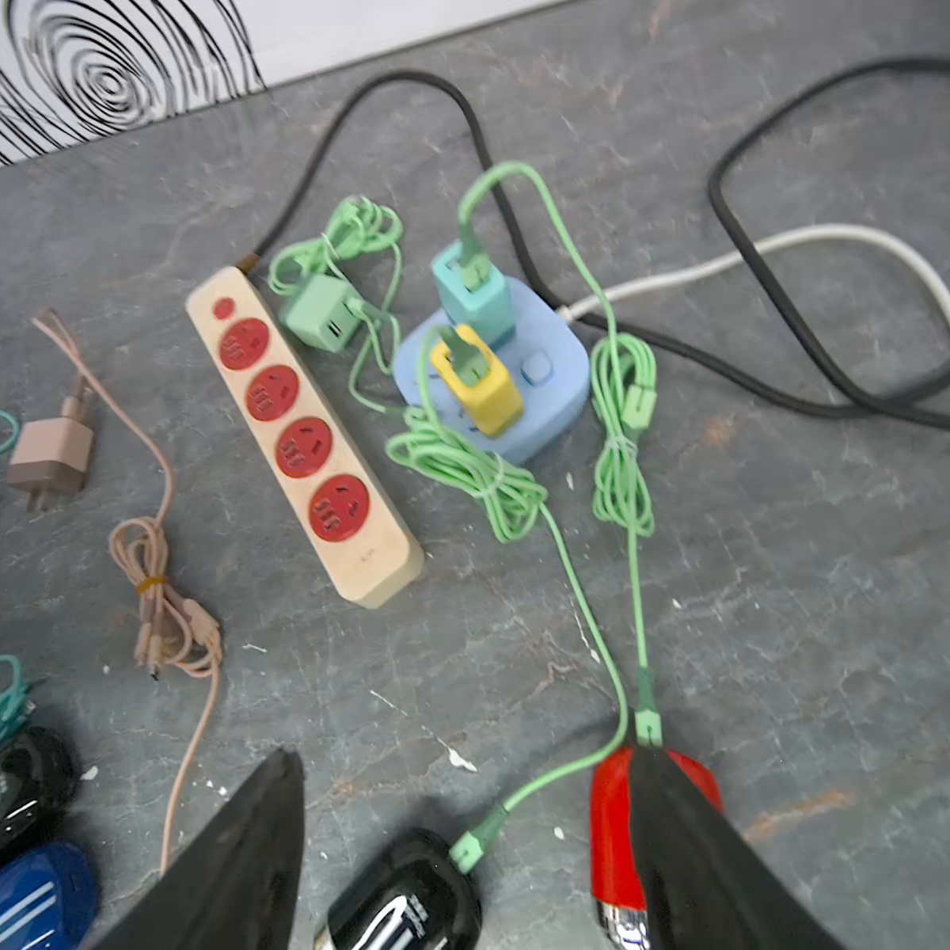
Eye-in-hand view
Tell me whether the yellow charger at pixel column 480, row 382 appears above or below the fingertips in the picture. above
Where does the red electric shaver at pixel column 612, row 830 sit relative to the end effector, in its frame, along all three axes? right 61 mm / down 138 mm / forward 75 mm
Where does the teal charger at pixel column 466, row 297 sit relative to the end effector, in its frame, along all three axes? left 2 mm / up 41 mm / forward 218 mm
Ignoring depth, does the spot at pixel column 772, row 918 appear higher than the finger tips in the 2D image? no
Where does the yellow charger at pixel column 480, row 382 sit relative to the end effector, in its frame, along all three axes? right 5 mm / up 11 mm / forward 181 mm
